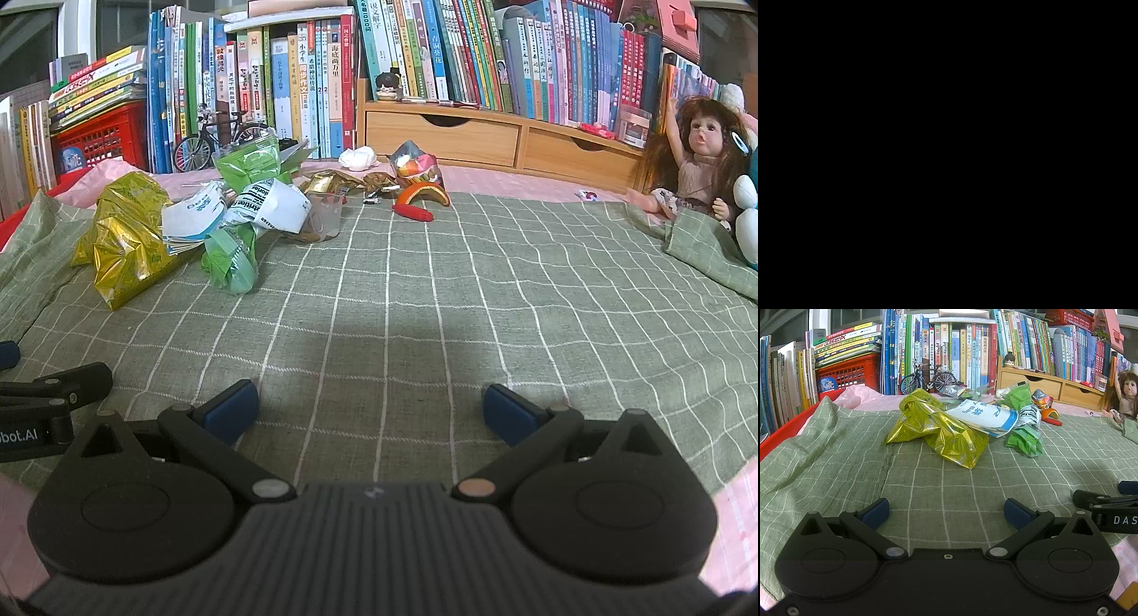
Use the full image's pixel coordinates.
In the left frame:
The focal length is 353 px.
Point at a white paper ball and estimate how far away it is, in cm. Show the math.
Location: (358, 157)
Endpoints: (339, 163), (376, 156)
Size in the image = sqrt((376 - 339)^2 + (163 - 156)^2) = 38 px
Physical size: about 4.8 cm
Distance = focal length * physical size / size in the image = 353 * 4.8 / 38 = 44.6 cm
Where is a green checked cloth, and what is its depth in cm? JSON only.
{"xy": [427, 304], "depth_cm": 20.4}
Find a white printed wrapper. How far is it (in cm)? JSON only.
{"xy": [275, 209], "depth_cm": 20.7}
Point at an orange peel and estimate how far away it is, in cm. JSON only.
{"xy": [424, 193], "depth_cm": 32.6}
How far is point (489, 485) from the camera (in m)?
0.06
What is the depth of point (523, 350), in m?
0.17
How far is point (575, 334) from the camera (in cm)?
18.2
